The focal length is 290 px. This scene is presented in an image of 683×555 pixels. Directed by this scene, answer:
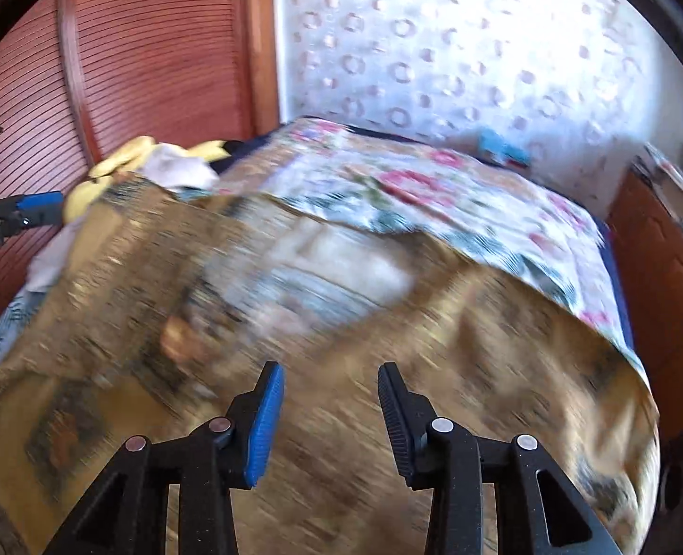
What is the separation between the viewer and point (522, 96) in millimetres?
1206

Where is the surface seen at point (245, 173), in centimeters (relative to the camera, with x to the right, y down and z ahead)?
(-28.8, -31.9, 81.3)

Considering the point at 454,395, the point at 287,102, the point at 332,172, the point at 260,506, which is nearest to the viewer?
the point at 260,506

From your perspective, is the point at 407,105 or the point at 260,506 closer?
the point at 260,506

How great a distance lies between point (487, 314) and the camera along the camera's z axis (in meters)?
0.145

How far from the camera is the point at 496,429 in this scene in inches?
4.06

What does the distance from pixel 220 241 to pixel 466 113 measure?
1.807 metres

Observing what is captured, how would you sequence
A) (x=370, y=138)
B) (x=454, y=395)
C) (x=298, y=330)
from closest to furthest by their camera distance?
(x=454, y=395), (x=298, y=330), (x=370, y=138)

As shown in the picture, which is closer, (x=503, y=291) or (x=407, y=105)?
(x=503, y=291)

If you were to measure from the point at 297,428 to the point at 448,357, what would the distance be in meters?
0.077

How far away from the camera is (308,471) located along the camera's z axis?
0.091 m

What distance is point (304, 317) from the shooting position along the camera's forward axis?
0.149 m

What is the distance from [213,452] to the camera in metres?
0.054

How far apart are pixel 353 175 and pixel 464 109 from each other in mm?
1151

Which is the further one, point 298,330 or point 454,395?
point 298,330

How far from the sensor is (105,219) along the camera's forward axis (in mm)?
203

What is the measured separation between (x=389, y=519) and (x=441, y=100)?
1.912 meters

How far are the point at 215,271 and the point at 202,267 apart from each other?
0.033 feet

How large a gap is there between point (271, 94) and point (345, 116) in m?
0.572

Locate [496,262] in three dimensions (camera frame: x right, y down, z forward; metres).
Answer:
(0.343, -0.038, 0.578)

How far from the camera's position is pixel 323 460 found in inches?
3.70

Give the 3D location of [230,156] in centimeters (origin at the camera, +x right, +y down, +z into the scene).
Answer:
(-37.4, -42.1, 88.8)

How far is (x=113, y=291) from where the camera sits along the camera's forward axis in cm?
15.5
